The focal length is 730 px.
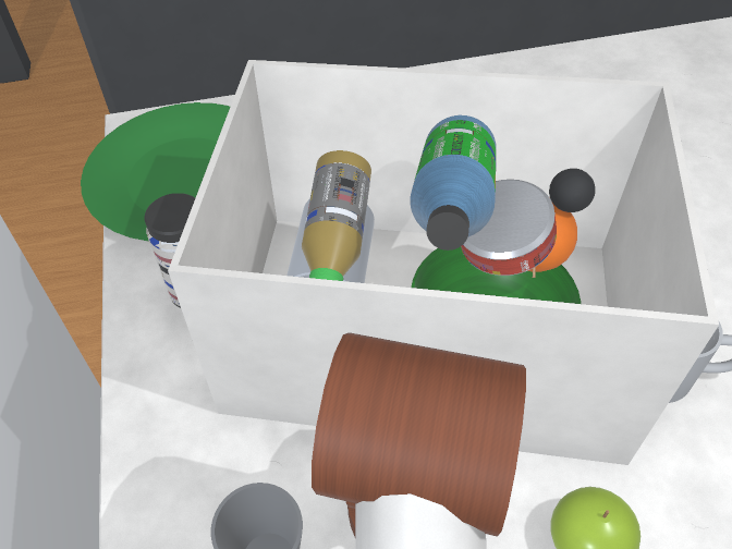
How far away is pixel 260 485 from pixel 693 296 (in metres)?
0.350

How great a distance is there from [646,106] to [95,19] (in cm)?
70.9

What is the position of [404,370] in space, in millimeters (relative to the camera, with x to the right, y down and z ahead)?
(20, 49, 373)

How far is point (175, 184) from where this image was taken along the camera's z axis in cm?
88.9

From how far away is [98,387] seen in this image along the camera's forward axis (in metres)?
1.484

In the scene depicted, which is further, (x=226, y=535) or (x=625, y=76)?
(x=625, y=76)

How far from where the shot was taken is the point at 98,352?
5.679 feet

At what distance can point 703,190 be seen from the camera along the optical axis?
34.53 inches

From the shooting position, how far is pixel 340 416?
363mm

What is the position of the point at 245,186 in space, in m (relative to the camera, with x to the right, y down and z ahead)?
(-0.116, -0.085, 0.695)

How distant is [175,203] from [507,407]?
0.445 meters

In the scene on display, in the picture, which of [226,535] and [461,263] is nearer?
[226,535]

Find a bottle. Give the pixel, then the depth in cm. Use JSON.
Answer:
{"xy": [455, 181], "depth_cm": 54.2}

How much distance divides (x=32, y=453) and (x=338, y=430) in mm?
861

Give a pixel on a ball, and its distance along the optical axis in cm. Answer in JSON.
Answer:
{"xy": [572, 190], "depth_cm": 64.8}

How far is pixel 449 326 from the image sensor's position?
53.2cm

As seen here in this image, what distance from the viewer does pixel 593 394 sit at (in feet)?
1.899

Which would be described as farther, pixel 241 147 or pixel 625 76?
pixel 625 76

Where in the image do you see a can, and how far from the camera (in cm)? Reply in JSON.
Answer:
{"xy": [514, 231], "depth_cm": 62.6}

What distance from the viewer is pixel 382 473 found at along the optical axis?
1.186ft
